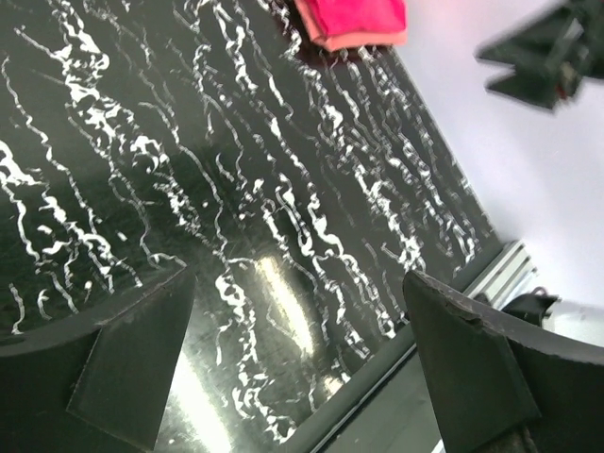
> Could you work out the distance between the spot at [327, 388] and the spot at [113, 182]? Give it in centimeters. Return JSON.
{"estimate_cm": 35.4}
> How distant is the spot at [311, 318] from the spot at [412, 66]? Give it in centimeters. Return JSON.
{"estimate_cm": 59.5}
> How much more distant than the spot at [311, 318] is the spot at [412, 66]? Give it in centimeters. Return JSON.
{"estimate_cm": 29.6}
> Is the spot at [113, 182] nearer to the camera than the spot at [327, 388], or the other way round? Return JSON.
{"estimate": "spot at [113, 182]"}
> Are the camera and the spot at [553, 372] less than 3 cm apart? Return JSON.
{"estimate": false}
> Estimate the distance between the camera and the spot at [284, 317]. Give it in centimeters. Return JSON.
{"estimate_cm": 46.4}
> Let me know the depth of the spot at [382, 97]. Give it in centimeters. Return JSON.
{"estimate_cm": 69.9}
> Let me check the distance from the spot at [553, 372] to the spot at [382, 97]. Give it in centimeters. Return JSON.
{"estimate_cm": 70.3}
